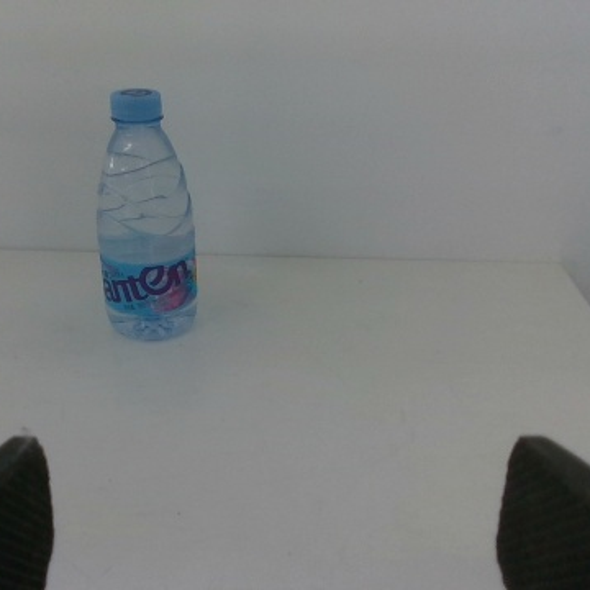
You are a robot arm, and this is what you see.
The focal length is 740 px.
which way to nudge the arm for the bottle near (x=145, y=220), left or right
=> Left.
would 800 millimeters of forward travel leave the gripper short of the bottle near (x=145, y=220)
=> No.
